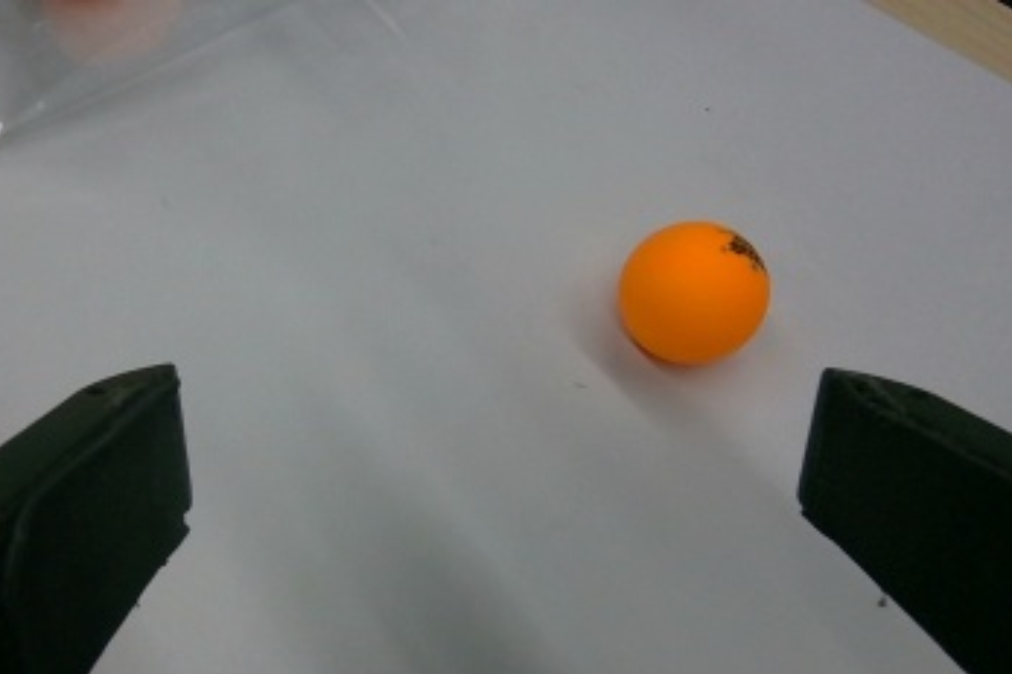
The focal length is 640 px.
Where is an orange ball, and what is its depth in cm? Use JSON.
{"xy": [695, 281], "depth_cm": 16.1}
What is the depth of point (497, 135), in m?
0.23
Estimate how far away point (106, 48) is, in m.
0.24
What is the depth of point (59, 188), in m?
0.21
